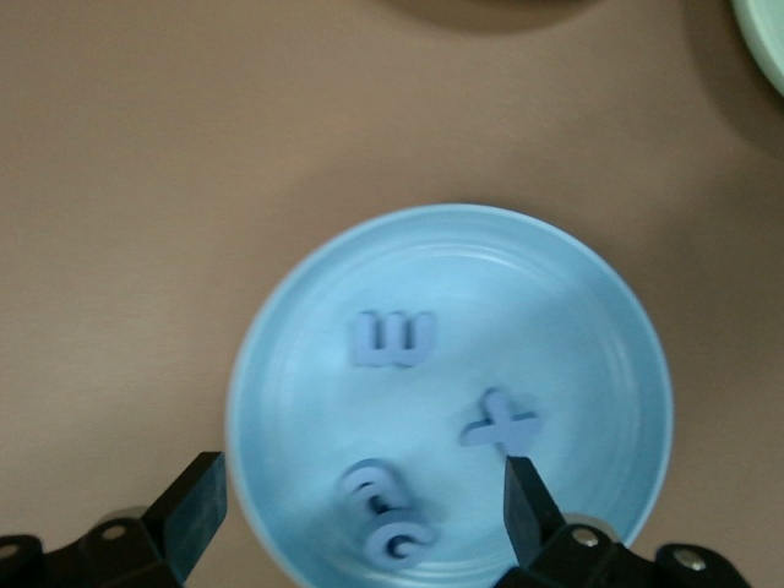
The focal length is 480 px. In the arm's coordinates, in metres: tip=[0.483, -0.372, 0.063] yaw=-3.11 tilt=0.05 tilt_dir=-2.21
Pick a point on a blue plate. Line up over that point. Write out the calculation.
Blue plate: at (532, 319)
Where the gripper would land: (370, 420)
Offset right in the picture ≈ 0.079 m
Offset up in the picture ≈ 0.048 m
Picture right, in the arm's axes = (cos(yaw), sin(yaw)) = (cos(-3.11), sin(-3.11)) = (-1.000, -0.032)
Picture up, in the arm's axes = (-sin(yaw), cos(yaw)) = (0.032, -1.000)
Move = offset right * picture right + offset up * picture up = 0.079 * (-1.000, -0.032) + 0.048 * (0.032, -1.000) = (-0.077, -0.051) m
Goal = tip + move = (0.483, -0.372) + (-0.077, -0.051) = (0.406, -0.423) m
Distance to move = sqrt((-0.077)^2 + (-0.051)^2) = 0.092 m
Already lined up (within 0.02 m)? 0.092 >= 0.02, so no
